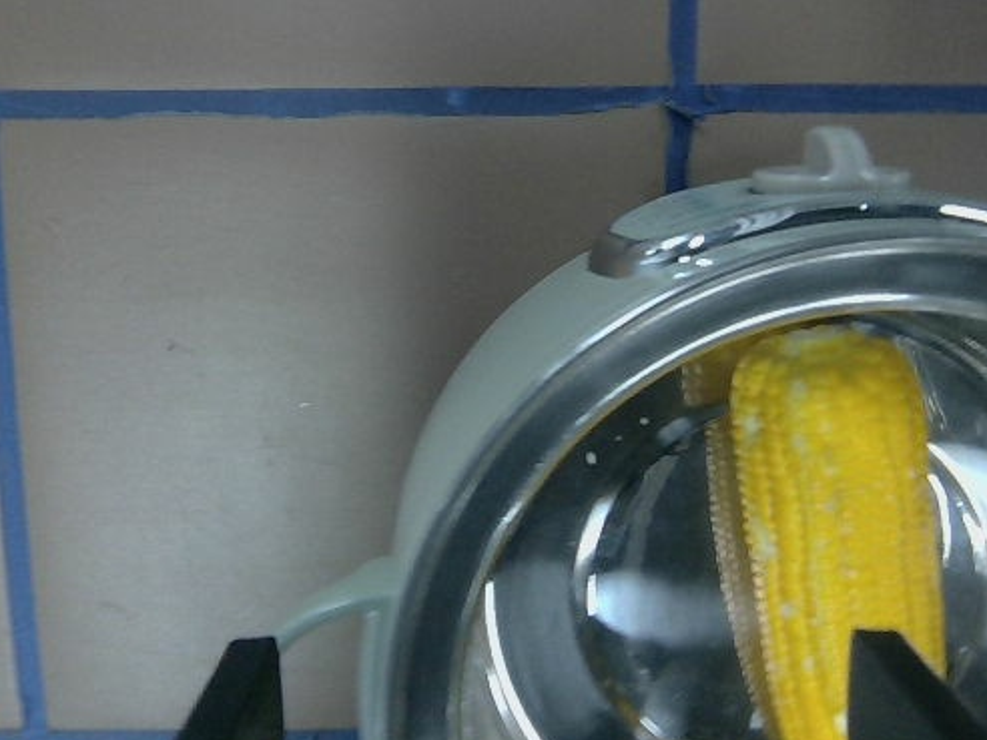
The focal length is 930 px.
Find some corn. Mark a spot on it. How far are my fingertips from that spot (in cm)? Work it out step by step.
Where the fingertips would meet: pixel (557, 656), depth ≈ 16.0 cm
Corn: pixel (825, 524), depth ≈ 24.3 cm
Forward = object depth − fingertip depth = 24.3 − 16.0 = 8.3 cm
Right of the fingertips ≈ 7.6 cm
Down from the fingertips ≈ -0.5 cm
Straight-line distance = √(forward² + right² + down²) = √(8.3² + 7.6² + (-0.5)²) = 11.3 cm
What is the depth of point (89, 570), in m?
0.344
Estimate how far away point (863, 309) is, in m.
0.207
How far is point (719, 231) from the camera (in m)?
0.211
